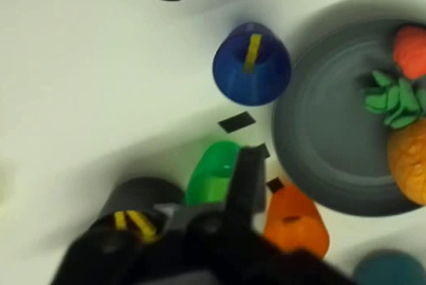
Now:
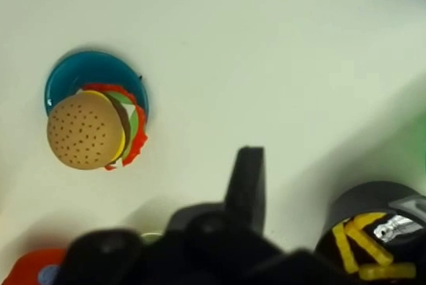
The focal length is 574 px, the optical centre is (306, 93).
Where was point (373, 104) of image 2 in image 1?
[165, 122]
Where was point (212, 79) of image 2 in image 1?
[34, 72]
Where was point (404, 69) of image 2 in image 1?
[195, 103]
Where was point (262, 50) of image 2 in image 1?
[83, 61]
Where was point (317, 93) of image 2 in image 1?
[122, 104]
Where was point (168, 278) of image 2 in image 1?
on the gripper
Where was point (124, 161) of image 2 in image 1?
out of view
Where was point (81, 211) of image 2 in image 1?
out of view
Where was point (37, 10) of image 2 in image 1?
out of view
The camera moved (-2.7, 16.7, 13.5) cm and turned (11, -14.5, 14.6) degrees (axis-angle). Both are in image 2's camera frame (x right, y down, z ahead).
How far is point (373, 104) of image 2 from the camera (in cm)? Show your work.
Same point in image 1: (165, 122)
Lens distortion: small
With the camera's turn undone = (165, 122) rotated by (-11, 14.5, -14.6) degrees = (336, 249)
Disparity in y = 249 - 104 = 145 px
Pixels from centre = 249 - 93 = 156 px
Depth = (focal length * move down - pixels from centre * move ahead) / disparity = (574 * 16.7 - 156 * 13.5) / 145 = (9585.8 - 2106) / 145 = 7479.8 / 145 = 51.6 cm
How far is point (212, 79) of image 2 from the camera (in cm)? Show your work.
Same point in image 1: (34, 72)
Lens distortion: small
With the camera's turn undone = (34, 72) rotated by (-11, 14.5, -14.6) degrees = (208, 227)
Disparity in y = 227 - 79 = 148 px
Pixels from centre = 227 - 93 = 134 px
Depth = (focal length * move down - pixels from centre * move ahead) / disparity = (574 * 16.7 - 134 * 13.5) / 148 = (9585.8 - 1809) / 148 = 7776.8 / 148 = 52.5 cm
